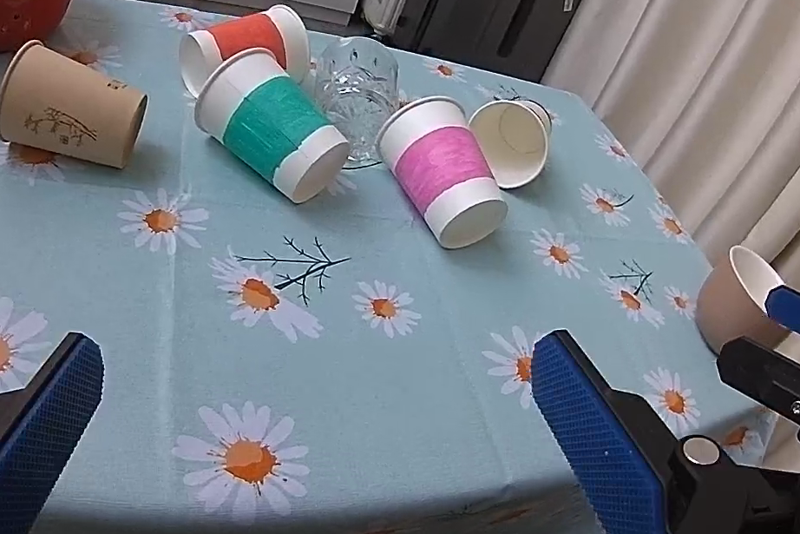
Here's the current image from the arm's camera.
> If the left half of the photo were blacked out, could you still see the brown paper cup at 55,104?
No.
> When adding a border on one side to centre the brown paper cup at 55,104, which side is left without a border, left or right?
Right.
